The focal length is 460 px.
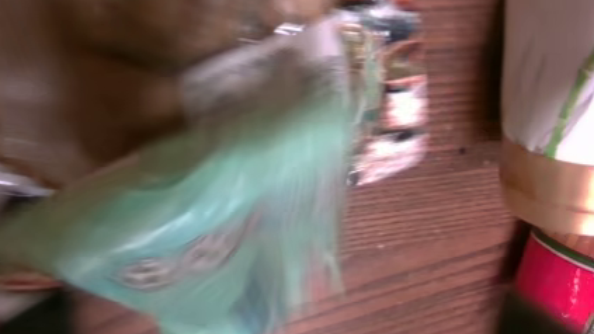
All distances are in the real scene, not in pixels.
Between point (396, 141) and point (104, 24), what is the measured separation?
9.8cm

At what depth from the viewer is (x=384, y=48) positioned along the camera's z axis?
0.444 ft

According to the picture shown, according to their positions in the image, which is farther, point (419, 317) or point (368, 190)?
point (419, 317)

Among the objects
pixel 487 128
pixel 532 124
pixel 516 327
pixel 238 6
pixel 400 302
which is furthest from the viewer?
pixel 400 302

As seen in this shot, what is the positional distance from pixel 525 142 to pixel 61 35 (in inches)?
5.70

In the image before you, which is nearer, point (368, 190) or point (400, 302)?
point (368, 190)

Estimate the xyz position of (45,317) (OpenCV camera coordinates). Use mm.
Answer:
(-44, 27, 79)

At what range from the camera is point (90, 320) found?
0.191 metres

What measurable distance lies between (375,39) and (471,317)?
174 millimetres

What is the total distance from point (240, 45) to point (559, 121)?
0.305 ft

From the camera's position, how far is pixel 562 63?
0.129 m

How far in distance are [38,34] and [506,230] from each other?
0.205 meters

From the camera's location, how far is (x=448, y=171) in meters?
0.190

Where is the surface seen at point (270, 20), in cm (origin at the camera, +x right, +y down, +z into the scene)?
(-0.7, -4.0, 12.2)

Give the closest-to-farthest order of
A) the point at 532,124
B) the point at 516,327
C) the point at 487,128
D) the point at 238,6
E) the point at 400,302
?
the point at 516,327 < the point at 238,6 < the point at 532,124 < the point at 487,128 < the point at 400,302

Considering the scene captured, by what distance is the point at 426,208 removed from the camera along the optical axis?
0.197 m

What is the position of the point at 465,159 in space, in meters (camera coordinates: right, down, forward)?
(0.068, -0.003, 0.188)

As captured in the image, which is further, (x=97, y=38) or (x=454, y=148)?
(x=454, y=148)

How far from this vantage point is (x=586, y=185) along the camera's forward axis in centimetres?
13.9

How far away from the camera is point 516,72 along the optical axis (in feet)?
0.487

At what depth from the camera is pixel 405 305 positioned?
0.227 meters

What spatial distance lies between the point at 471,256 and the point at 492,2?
11.8 cm

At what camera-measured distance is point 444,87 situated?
0.555ft
